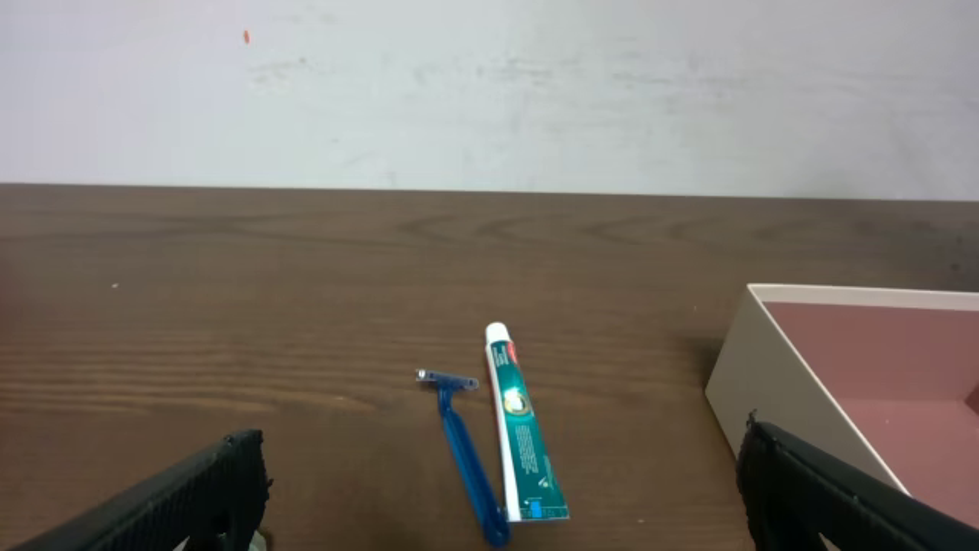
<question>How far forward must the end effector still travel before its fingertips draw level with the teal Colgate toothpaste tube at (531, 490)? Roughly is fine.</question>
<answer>The teal Colgate toothpaste tube at (531, 490): 5 in.</answer>
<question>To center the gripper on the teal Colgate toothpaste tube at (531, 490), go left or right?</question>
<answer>Hmm, right.</answer>
